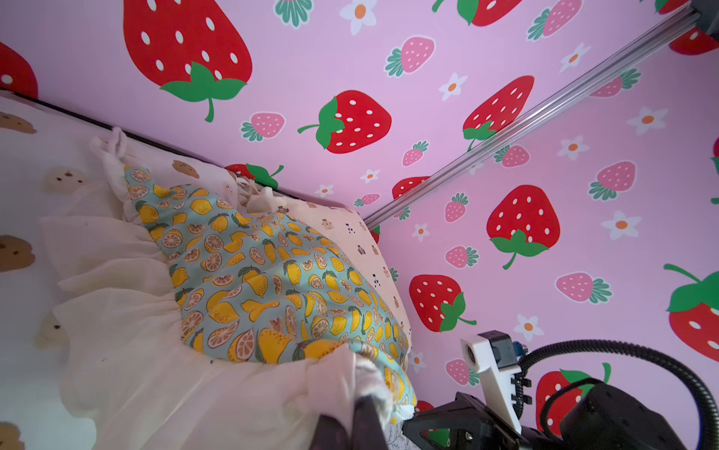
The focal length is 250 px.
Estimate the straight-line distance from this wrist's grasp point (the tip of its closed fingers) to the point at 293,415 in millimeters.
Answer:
24

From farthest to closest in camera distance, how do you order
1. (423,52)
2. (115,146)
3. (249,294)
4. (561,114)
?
(561,114)
(423,52)
(115,146)
(249,294)

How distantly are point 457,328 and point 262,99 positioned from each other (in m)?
0.743

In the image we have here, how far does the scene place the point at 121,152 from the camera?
32.3cm

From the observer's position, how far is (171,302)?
232 millimetres

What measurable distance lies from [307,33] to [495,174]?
0.627 metres

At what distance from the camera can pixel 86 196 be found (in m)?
0.268

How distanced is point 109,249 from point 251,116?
349mm

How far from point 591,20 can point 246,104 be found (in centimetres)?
71.2

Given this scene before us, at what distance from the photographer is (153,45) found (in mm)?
367

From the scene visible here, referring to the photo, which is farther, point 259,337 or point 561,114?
point 561,114

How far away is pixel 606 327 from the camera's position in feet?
1.824

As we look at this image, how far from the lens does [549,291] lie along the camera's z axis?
0.628 metres

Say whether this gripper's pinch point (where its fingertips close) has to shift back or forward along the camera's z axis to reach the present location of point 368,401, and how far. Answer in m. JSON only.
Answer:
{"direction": "back", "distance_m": 0.019}

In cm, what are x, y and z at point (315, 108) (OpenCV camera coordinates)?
(-7.7, -23.9, 52.1)

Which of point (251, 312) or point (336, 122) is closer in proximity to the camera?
point (251, 312)

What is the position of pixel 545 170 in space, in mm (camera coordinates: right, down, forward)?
(522, -154, 678)

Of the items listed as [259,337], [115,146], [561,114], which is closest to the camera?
[259,337]

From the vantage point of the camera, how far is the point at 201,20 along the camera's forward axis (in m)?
0.356

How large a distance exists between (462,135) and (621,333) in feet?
1.830

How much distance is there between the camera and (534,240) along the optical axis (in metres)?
0.666

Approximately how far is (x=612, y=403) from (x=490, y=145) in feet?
2.229

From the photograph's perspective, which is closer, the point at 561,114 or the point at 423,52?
the point at 423,52

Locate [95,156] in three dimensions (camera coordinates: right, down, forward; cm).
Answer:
(-30.4, -8.3, 29.7)

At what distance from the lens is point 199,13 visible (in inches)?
13.81

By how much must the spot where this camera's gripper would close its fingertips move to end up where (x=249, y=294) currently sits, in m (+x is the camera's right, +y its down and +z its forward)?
(-0.097, 0.006, 0.142)

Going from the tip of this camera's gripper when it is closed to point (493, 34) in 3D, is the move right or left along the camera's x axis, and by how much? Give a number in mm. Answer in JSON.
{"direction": "right", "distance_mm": 270}
